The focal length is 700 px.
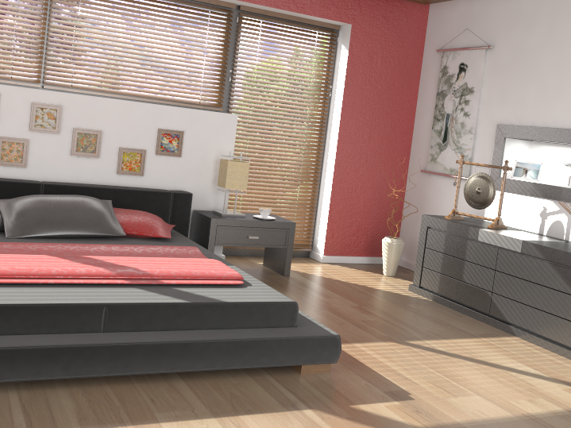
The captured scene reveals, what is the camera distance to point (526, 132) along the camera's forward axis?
5214 millimetres

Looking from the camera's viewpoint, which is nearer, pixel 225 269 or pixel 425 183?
pixel 225 269

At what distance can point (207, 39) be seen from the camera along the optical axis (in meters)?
5.65

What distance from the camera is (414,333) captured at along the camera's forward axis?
427 centimetres

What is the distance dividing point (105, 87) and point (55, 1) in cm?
71

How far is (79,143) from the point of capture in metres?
5.08

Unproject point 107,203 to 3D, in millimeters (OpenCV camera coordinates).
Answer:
(-1184, -71, 4724)

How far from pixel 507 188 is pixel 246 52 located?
2.39 metres

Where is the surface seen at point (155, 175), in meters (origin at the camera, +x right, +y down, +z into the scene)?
(-0.99, -0.29, 5.37)

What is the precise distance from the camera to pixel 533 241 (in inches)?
176

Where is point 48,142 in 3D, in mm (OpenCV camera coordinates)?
(-1669, -506, 4993)

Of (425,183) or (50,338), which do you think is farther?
(425,183)

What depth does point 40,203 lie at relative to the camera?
4344 millimetres

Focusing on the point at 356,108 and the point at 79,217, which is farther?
the point at 356,108

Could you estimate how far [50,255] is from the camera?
11.8 ft

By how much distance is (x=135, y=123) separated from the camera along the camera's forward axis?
17.2 feet

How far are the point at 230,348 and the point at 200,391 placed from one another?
0.23 metres

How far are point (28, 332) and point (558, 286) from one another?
9.81ft

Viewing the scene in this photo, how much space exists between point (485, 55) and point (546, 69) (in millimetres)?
687

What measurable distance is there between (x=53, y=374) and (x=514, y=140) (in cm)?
397

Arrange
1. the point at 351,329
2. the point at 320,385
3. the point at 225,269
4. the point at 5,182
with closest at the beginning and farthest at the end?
the point at 320,385
the point at 225,269
the point at 351,329
the point at 5,182

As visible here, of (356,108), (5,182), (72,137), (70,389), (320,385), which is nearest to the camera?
(70,389)

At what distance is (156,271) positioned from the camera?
3.50 m
